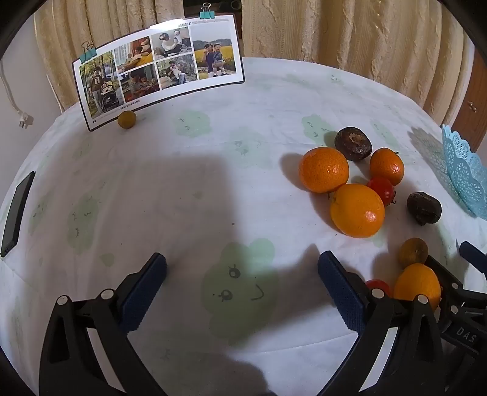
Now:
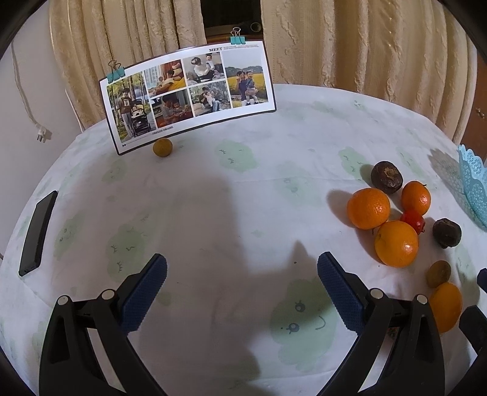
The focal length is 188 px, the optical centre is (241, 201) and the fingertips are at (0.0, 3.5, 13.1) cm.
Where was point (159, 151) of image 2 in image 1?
[122, 123]
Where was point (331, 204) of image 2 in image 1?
[283, 167]
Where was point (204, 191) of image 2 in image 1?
[156, 157]
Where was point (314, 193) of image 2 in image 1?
[266, 155]
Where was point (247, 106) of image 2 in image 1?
[214, 78]
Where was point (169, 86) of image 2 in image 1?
[137, 61]
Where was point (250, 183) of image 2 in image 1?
[199, 147]
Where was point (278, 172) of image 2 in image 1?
[231, 137]
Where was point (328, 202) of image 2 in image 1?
[280, 165]
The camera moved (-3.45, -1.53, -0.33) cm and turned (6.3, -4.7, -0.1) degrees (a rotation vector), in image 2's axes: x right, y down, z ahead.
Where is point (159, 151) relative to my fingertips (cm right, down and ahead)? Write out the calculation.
In image 1: (122, 123)
Lens distortion: too large to triangulate
Depth ~ 23.0 cm
Right of the camera ~ -11.1 cm
Down from the camera ~ -6.7 cm
From the fingertips = (right, down, depth) - fingertips = (-11.1, -6.7, 23.0) - (0.0, 3.5, 13.1) = (-11.1, -10.2, 9.9) cm
Between the fingers? no
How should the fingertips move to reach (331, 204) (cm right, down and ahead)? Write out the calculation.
In image 1: (283, 167)
Lens distortion: too large to triangulate
Depth ~ 16.1 cm
Right of the camera ~ 8.4 cm
Down from the camera ~ 0.3 cm
From the fingertips = (right, down, depth) - fingertips = (8.4, 0.3, 16.1) - (0.0, 3.5, 13.1) = (8.4, -3.2, 3.0) cm
Between the fingers? no
